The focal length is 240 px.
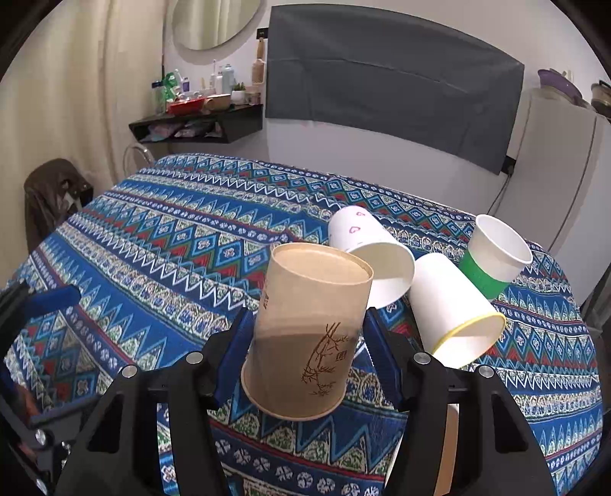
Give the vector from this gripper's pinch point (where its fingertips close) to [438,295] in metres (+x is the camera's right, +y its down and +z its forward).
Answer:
(0.099, -0.005, 0.025)

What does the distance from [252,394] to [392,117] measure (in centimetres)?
103.8

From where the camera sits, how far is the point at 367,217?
0.212m

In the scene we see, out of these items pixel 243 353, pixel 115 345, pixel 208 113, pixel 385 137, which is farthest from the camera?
pixel 385 137

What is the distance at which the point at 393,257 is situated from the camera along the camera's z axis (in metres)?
0.182

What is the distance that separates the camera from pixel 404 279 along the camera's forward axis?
0.639 feet

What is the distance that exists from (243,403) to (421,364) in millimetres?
124

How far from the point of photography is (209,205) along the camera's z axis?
31.9 cm

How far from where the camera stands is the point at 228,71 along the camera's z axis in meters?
0.840

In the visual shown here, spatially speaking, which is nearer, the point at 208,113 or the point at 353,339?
the point at 353,339

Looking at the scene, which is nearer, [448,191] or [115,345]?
[115,345]

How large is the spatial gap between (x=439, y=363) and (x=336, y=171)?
3.544 feet

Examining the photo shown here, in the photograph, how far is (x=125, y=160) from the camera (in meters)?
0.859

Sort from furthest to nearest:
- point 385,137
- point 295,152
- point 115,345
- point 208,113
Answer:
point 295,152, point 385,137, point 208,113, point 115,345

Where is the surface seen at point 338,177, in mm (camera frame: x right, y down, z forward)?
(62, -138, 407)

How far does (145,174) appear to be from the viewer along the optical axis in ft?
1.367

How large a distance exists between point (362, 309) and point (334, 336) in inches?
0.75

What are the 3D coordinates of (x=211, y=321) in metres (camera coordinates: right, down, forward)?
(-0.078, 0.057, 0.181)

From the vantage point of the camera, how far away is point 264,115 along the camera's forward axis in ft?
3.222

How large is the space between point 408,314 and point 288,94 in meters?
1.049

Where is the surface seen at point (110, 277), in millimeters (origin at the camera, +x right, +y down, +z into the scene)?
(-219, 26, 197)

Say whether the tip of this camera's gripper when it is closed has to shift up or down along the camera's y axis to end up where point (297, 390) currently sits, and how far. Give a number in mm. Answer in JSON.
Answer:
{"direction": "down", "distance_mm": 29}

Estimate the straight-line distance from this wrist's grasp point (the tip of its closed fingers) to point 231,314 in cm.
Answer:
8.7

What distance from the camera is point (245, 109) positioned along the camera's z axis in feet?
2.798

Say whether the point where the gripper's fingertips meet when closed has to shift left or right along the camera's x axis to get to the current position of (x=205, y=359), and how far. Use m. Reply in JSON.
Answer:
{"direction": "left", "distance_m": 0.037}

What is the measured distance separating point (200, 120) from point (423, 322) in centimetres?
108.8

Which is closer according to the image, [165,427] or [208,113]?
[165,427]
